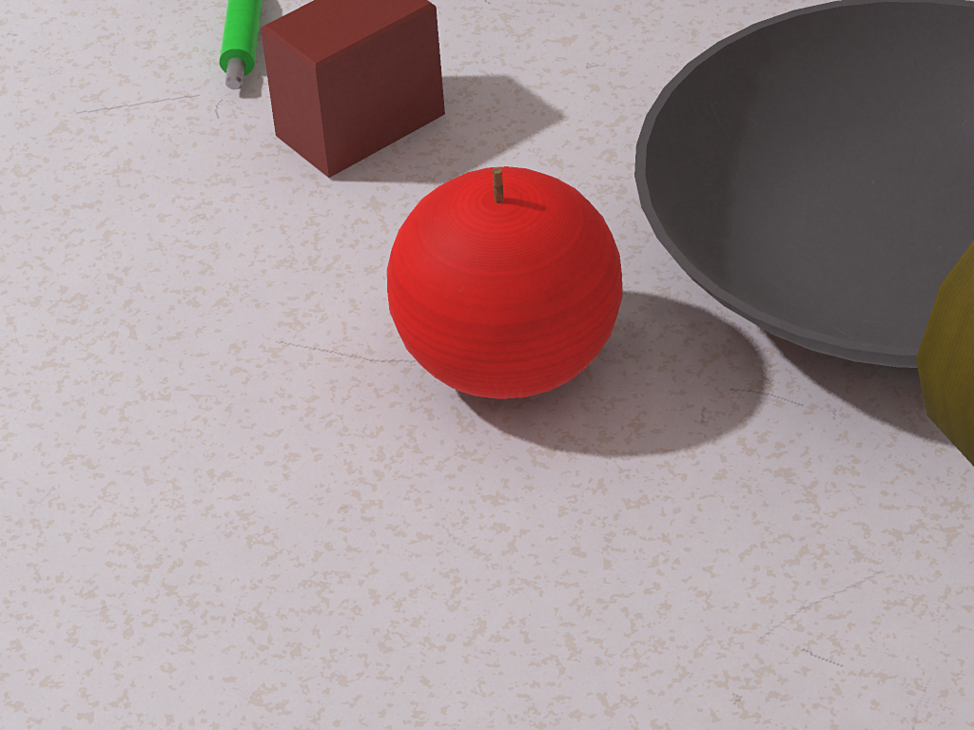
Which is at a greater distance from the camera, the surface at (22, 727) or the block at pixel (352, 77)?
Answer: block at pixel (352, 77)
Is the plug at pixel (240, 40) less than 100 centimeters away from where the picture was taken?
Answer: yes
Distance from the surface at (22, 727) to the plug at pixel (240, 40) in cm? Leave out the unit.
Answer: 26.4
Does the surface at (83, 181) fall at a range of less than 150 centimeters from the camera?
Answer: yes
